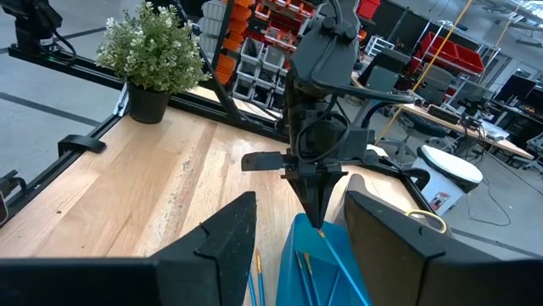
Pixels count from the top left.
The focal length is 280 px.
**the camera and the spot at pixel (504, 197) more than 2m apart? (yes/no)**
yes

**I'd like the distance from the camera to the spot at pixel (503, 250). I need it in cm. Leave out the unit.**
246.9

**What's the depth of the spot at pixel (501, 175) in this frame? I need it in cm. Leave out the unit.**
436.4

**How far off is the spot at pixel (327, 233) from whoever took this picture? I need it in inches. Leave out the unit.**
16.6

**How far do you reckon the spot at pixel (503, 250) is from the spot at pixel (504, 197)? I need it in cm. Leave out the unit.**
150.3

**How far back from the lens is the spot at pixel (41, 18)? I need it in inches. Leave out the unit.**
22.2

